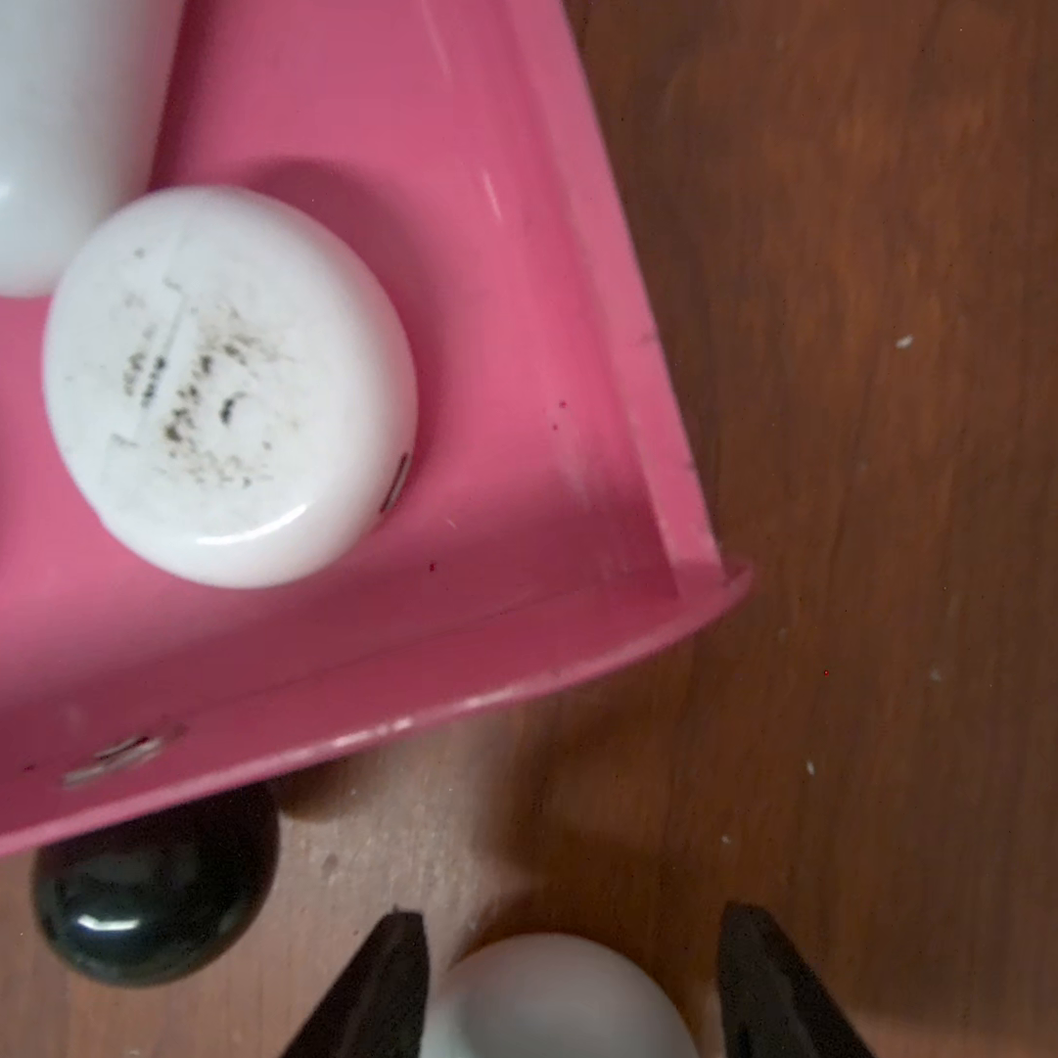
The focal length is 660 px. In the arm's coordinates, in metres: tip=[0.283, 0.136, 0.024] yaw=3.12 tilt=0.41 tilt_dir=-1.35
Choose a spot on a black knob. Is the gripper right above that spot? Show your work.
Black knob: at (149, 891)
Going straight down, the gripper lands at: (588, 955)
Gap right in the image ≈ -0.057 m
Gap up in the image ≈ 0.013 m
Image right, in the arm's axes = (cos(yaw), sin(yaw)) = (cos(3.12), sin(3.12)) = (-1.000, 0.022)
Image up, in the arm's axes = (-sin(yaw), cos(yaw)) = (-0.022, -1.000)
Move = gap right × image right + gap up × image up = -0.057 × (-1.000, 0.022) + 0.013 × (-0.022, -1.000) = (0.057, -0.014) m
New position = tip + move = (0.283, 0.136) + (0.057, -0.014) = (0.340, 0.122) m
Distance to move = √(0.057² + (-0.014)²) = 0.059 m
Lined up (within 0.02 m)? 0.059 ≥ 0.02, so no
